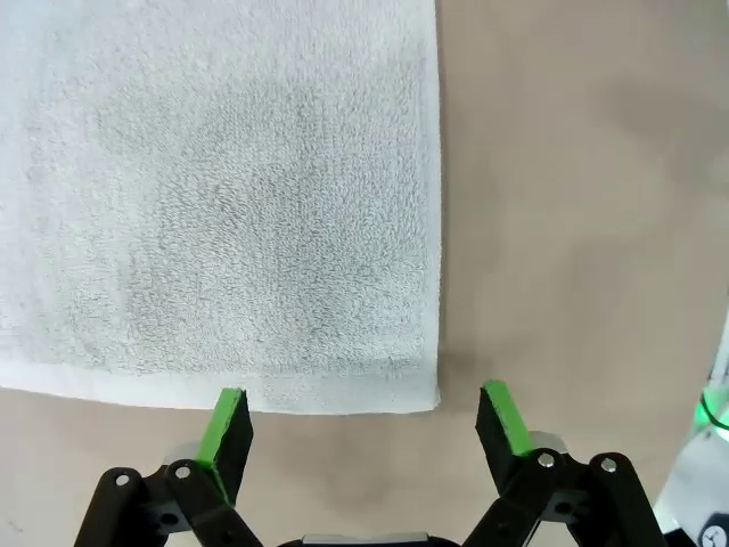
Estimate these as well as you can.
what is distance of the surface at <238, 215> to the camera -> 0.141 m
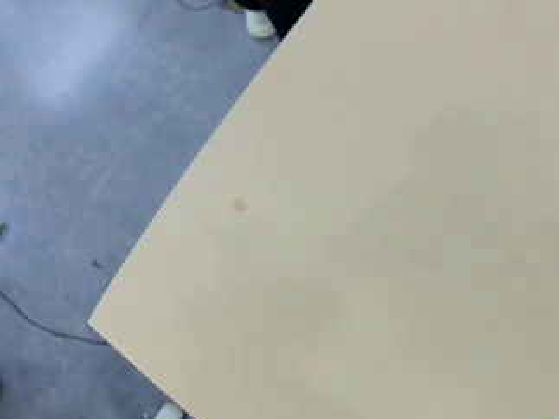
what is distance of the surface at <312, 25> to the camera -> 0.889 m
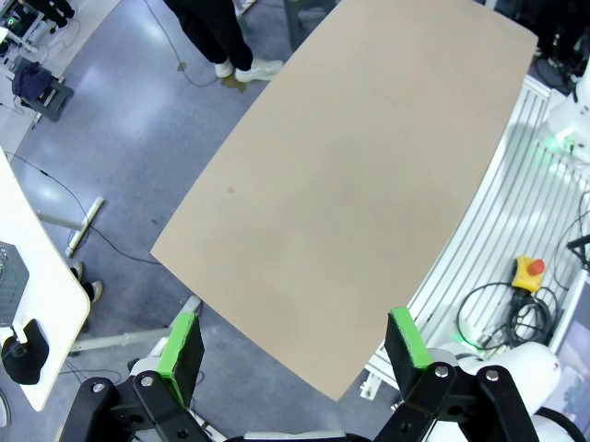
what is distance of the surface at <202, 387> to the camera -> 1.635 m
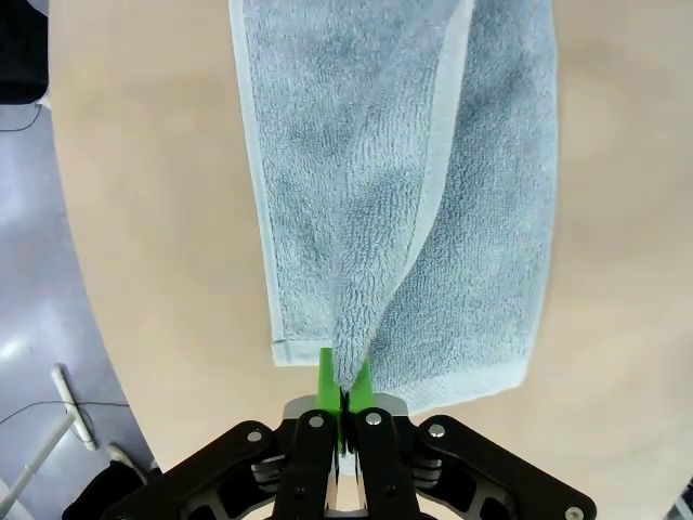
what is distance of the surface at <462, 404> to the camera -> 0.244 m
